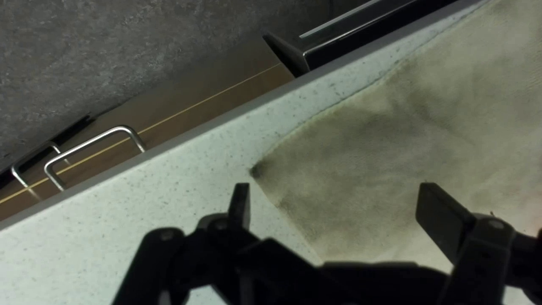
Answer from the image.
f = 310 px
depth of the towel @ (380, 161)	9.1 in.
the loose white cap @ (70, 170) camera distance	No loose white cap in view.
